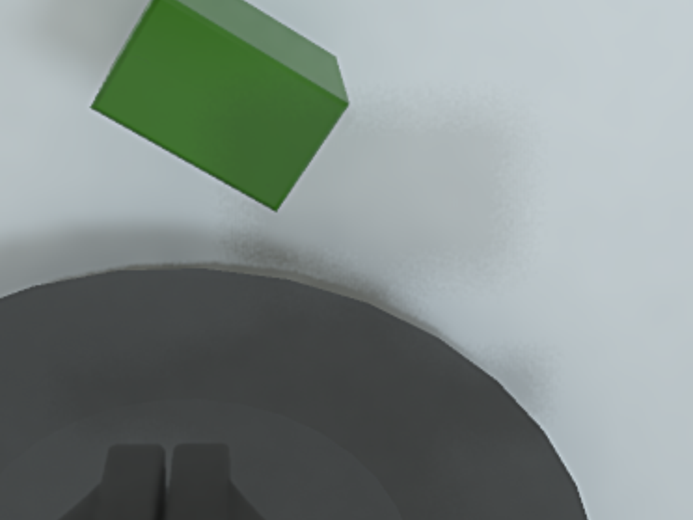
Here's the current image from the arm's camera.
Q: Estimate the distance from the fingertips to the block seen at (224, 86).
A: 0.120 m
